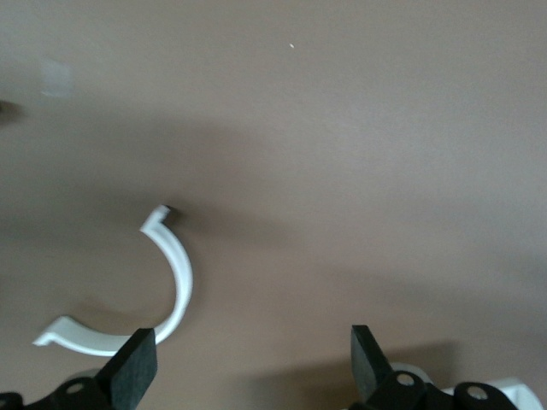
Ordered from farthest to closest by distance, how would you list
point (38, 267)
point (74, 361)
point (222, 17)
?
1. point (74, 361)
2. point (38, 267)
3. point (222, 17)

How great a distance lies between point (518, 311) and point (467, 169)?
18.9cm

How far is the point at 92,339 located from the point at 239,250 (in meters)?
0.188

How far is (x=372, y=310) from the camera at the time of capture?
0.378m

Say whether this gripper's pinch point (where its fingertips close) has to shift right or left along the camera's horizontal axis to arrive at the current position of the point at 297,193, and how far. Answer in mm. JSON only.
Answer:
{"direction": "right", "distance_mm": 33}

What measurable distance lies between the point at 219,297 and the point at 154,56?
25.0 centimetres

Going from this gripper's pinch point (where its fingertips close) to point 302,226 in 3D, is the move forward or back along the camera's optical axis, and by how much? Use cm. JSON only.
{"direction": "forward", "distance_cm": 18.5}

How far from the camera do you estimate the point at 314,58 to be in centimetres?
31.0

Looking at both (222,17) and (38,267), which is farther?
(38,267)

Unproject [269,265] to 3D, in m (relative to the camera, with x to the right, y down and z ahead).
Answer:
(-0.007, 0.061, 0.358)

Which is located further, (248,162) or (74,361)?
(74,361)

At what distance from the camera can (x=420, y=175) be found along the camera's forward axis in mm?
343

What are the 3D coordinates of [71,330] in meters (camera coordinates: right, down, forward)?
(-0.219, 0.130, 0.352)

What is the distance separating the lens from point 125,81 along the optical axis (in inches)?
12.01

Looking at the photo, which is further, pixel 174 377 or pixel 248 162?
pixel 174 377

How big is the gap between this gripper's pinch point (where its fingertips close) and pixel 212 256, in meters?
0.197

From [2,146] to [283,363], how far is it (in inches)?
14.56

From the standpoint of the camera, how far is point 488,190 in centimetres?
35.1

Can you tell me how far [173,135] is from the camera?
1.048ft

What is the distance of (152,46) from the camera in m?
0.299

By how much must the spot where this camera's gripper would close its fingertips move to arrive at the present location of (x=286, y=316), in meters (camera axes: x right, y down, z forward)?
(0.022, 0.060, 0.210)

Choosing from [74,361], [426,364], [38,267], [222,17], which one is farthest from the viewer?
[426,364]

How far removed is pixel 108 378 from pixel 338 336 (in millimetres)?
314

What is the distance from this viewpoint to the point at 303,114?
1.055 feet

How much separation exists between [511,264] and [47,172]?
0.504m

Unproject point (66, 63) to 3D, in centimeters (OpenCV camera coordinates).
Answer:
(-19.1, -13.2, 29.9)

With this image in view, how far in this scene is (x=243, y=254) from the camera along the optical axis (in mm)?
353
